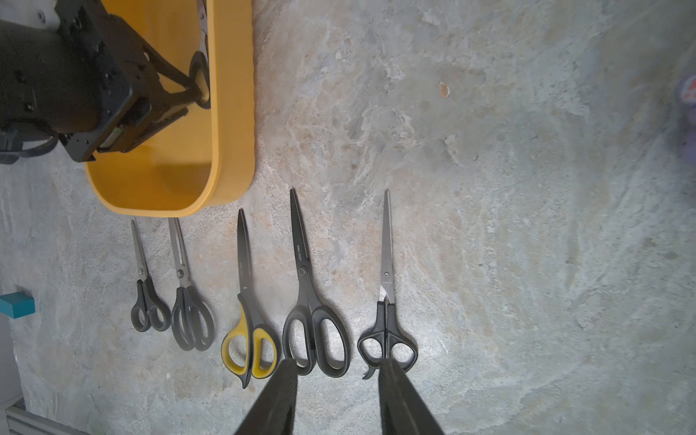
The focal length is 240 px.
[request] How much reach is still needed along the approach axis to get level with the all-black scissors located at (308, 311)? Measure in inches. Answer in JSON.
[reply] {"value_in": 4.9}
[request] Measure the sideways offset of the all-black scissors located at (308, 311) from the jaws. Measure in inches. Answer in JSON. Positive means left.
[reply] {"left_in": 1.2}
